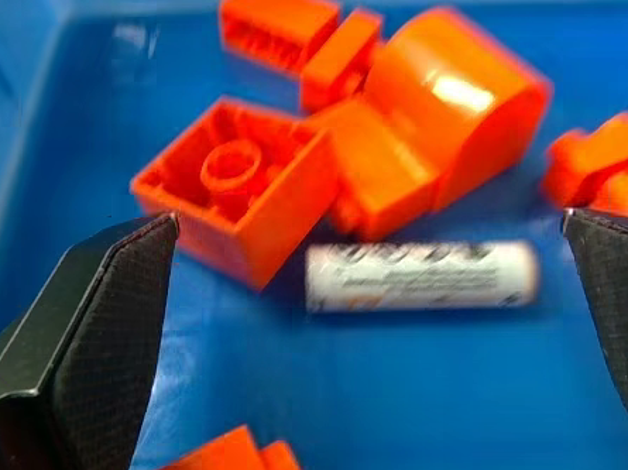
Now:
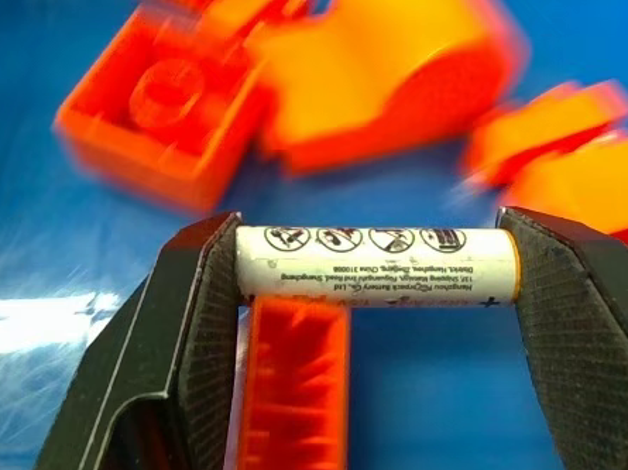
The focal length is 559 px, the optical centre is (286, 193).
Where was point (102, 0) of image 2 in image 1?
[197, 62]
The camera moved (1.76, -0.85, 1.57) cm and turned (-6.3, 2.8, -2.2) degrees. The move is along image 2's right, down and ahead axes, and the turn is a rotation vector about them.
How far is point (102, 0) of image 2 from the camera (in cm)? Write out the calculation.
Match in image 1: (197, 62)
Lens distortion: small
Without the rotation = (197, 62) rotated by (6.3, -2.8, 2.2) degrees = (172, -10)
Shift in x = 172 − 102 = 70 px
Pixels from centre = 172 − 286 = -114 px
Depth = (focal length × move right − pixels from centre × move ahead) / shift = (559 × 1.76 − (-114) × 1.57) / 70 = (983.84 − (-178.98)) / 70 = 1162.82 / 70 = 16.6 cm
